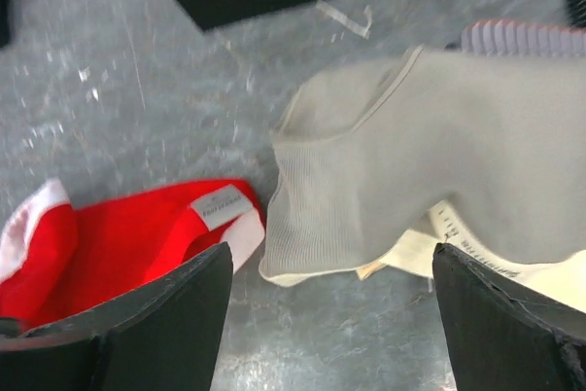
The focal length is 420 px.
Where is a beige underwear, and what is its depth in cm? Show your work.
Position in the image: (509, 164)
Edge pixels: (504, 57), (505, 257)
Apparent span = √((505 − 504)² + (257 − 57)²) = 200 px
True span ≈ 10.4 cm
Distance = focal length × true span / apparent span = 420 × 10.4 / 200 = 21.8 cm
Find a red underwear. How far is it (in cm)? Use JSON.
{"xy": [120, 243], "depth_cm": 30.8}
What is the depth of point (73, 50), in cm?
38.0
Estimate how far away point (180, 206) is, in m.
0.300
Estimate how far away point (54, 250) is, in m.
0.284
